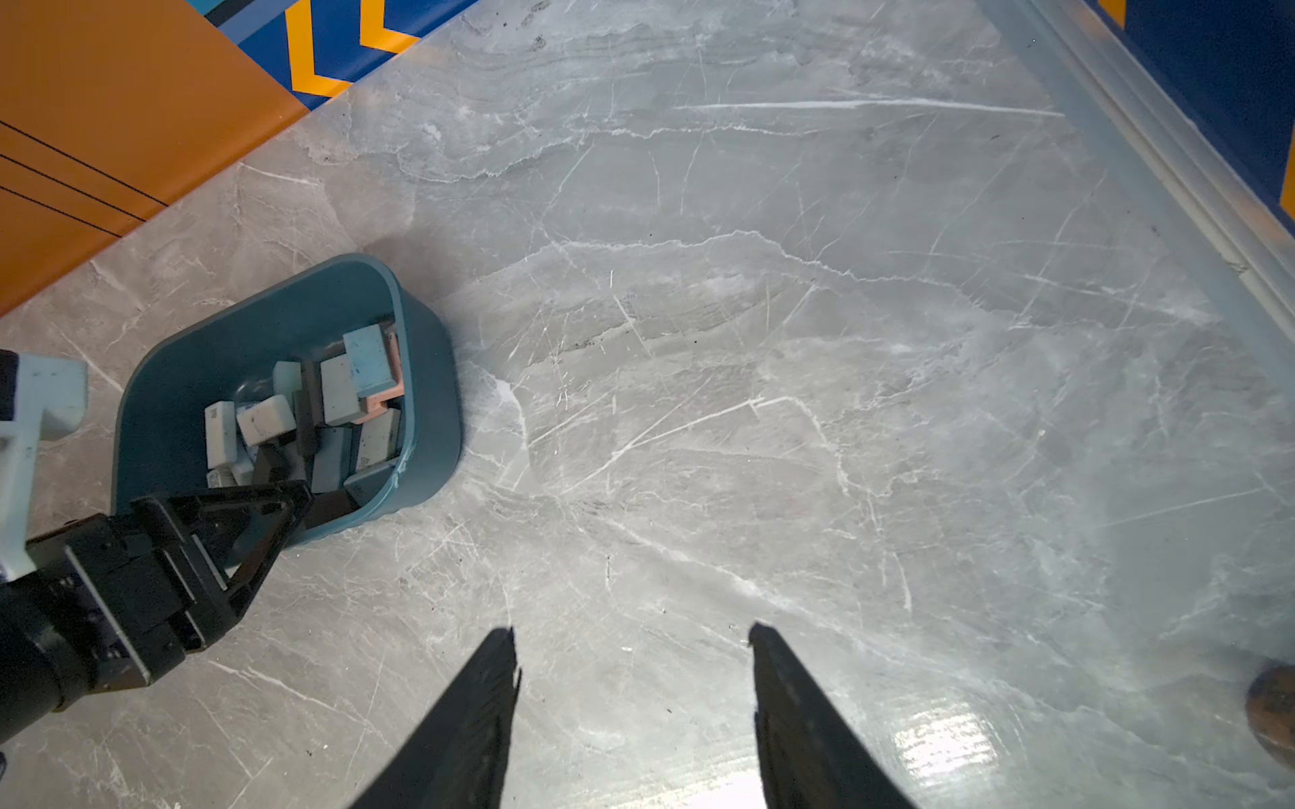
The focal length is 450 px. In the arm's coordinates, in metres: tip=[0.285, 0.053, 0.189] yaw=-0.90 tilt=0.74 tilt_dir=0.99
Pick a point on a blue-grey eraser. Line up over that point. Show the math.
Blue-grey eraser: pixel (366, 346)
Going straight down, the gripper lands at: (721, 561)
Error right in the picture ~ -0.233 m
Error up in the picture ~ 0.128 m
Picture right, in the arm's axes = (cos(yaw), sin(yaw)) = (cos(-0.90), sin(-0.90)) = (0.622, -0.783)
Picture up, in the arm's axes = (-sin(yaw), cos(yaw)) = (0.783, 0.622)
Move = error right * picture right + error up * picture up = -0.233 * (0.622, -0.783) + 0.128 * (0.783, 0.622) = (-0.045, 0.262) m
New position = tip + move = (0.285, 0.053) + (-0.045, 0.262) = (0.240, 0.315) m
Length of the move = sqrt((-0.045)**2 + 0.262**2) = 0.266 m
Lined up before moving (within 0.02 m)? 0.266 >= 0.02, so no
